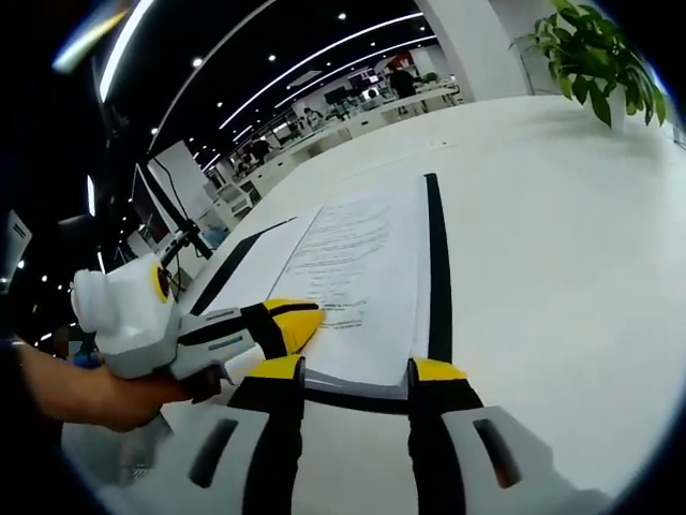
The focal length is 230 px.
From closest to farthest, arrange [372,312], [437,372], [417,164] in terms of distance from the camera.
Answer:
[437,372] → [372,312] → [417,164]

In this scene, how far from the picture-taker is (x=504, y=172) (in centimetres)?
23.6

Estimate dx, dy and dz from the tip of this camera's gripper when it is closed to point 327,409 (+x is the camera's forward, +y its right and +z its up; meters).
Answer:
(0.008, -0.021, -0.040)

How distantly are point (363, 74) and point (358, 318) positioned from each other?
5271 mm

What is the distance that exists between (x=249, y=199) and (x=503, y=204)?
10.618 ft

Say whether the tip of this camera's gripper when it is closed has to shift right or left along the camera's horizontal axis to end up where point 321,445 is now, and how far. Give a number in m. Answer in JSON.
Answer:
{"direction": "left", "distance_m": 0.024}

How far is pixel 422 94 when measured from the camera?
2.029m

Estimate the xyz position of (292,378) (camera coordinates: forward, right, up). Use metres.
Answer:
(0.082, -0.024, -0.047)

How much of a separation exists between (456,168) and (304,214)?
0.281 m

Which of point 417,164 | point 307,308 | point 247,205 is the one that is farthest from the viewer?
point 247,205

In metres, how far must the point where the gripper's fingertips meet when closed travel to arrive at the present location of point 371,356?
0.017

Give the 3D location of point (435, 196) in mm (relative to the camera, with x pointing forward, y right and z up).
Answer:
(262, 105, 84)

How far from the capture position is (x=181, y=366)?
10.3 centimetres

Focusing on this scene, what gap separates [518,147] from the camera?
268 mm

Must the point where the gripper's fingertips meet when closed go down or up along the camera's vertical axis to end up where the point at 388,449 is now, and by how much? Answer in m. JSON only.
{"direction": "down", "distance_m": 0.045}

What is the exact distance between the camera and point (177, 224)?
1.732ft

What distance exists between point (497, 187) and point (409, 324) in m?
0.205

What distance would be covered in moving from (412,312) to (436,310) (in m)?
0.019

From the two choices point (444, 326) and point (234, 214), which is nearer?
point (444, 326)

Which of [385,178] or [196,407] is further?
[385,178]

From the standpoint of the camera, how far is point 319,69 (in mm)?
4269

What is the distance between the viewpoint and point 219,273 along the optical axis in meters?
0.457

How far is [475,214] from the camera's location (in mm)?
208

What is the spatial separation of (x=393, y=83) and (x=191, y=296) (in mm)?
4516

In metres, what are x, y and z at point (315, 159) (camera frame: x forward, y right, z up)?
(0.981, -0.170, 0.491)

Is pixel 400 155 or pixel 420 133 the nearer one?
pixel 400 155

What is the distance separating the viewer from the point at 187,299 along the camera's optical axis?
46.1 cm
